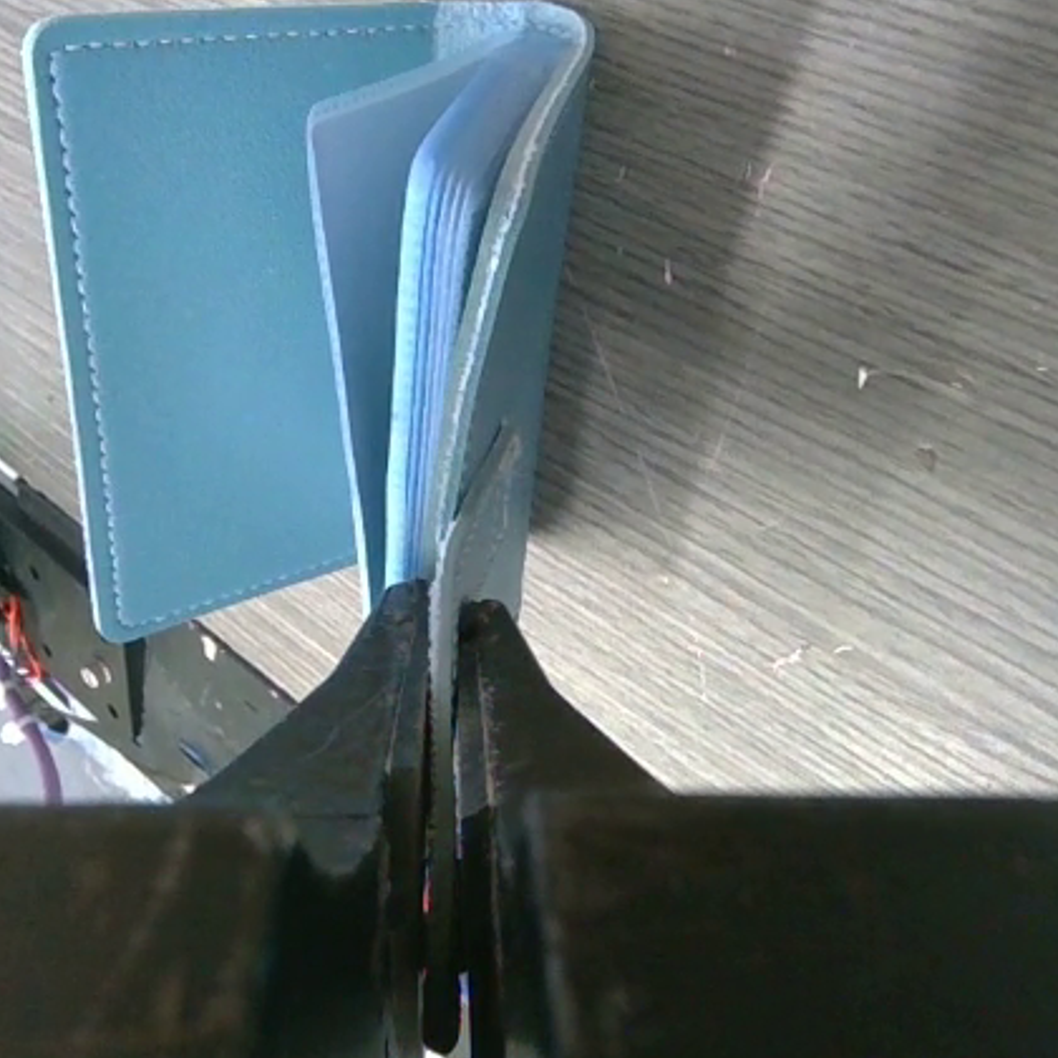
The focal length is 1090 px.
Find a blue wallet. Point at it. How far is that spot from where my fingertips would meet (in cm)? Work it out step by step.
Where the fingertips would meet: pixel (448, 617), depth ≈ 14.9 cm
Blue wallet: pixel (338, 243), depth ≈ 13.2 cm
Ahead = object depth − fingertip depth = 13.2 − 14.9 = -1.7 cm
Right of the fingertips ≈ -1.3 cm
Down from the fingertips ≈ -4.7 cm
Total distance = √(ahead² + right² + down²) = √((-1.7)² + (-1.3)² + (-4.7)²) = 5.2 cm
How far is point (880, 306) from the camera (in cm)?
15.4
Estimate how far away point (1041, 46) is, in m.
0.128
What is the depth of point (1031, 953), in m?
0.031
